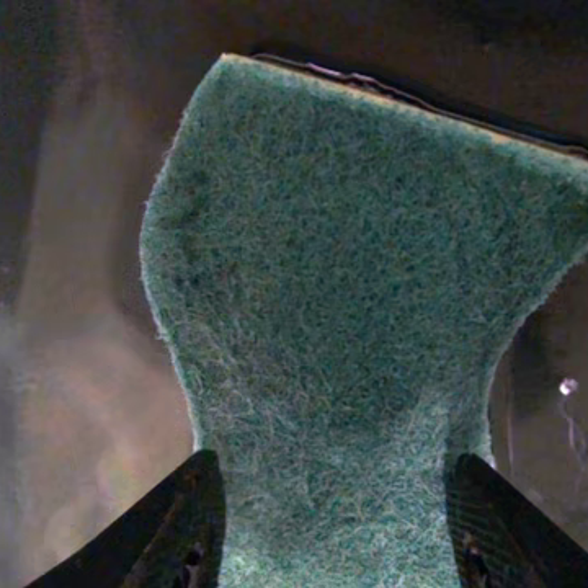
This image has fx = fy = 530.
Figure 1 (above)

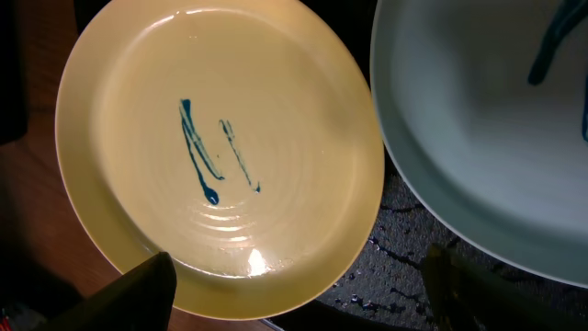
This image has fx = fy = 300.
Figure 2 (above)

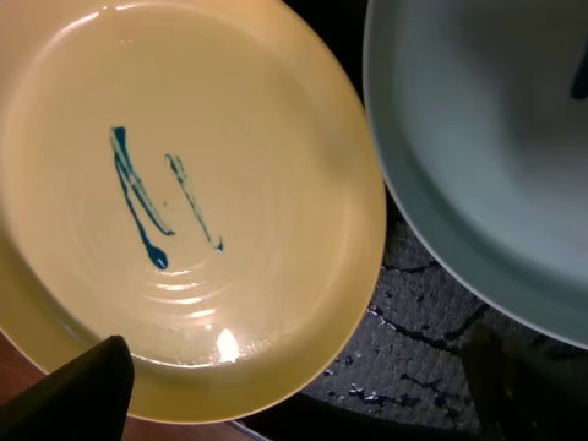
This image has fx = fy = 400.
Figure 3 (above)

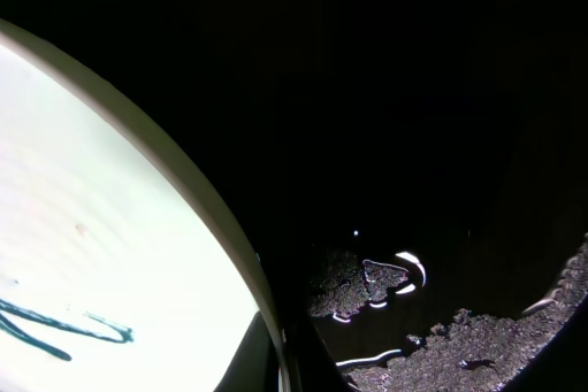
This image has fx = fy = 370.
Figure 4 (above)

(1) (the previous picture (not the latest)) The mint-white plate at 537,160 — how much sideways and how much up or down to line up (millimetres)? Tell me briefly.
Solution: About 82 mm right and 34 mm up.
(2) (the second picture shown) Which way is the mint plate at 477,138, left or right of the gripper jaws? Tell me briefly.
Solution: Right, that's it.
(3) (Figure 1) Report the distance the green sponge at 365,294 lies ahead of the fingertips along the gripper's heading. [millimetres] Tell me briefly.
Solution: Around 22 mm to go.
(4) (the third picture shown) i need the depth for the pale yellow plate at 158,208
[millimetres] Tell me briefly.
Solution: 173 mm.
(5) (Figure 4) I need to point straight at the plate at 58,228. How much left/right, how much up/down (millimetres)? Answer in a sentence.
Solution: Shift it 62 mm left and 20 mm up.
